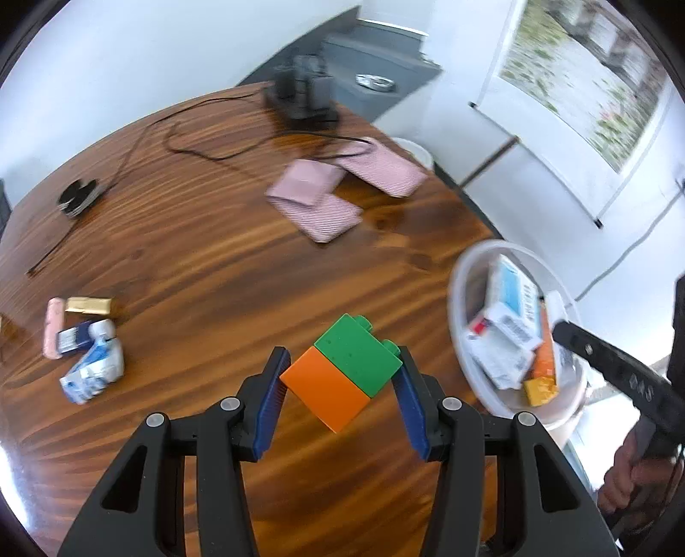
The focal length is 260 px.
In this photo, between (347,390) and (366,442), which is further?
(366,442)

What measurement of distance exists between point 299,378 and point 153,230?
29.7 cm

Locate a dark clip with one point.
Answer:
(79, 197)

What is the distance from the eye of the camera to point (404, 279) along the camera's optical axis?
0.27m

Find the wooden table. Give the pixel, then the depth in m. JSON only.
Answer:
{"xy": [193, 257], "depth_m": 0.253}

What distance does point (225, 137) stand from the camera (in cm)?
38.0

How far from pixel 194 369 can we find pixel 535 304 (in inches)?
13.63

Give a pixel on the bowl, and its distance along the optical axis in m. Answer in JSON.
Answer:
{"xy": [467, 274], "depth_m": 0.247}

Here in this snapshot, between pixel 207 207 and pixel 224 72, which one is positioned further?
pixel 224 72

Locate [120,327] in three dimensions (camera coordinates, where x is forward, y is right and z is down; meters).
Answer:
(0.202, -0.227, 0.043)

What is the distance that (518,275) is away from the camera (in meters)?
0.25

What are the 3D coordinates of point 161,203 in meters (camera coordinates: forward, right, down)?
(0.289, -0.243, -0.114)

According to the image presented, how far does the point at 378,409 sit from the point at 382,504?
88 millimetres

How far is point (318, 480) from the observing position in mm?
167

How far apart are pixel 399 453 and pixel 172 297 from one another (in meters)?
0.26

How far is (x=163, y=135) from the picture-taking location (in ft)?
1.26

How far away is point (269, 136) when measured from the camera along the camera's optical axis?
387 millimetres

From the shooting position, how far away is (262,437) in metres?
0.07

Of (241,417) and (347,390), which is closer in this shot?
(241,417)

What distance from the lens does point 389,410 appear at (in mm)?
203

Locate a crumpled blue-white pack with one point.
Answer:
(92, 369)
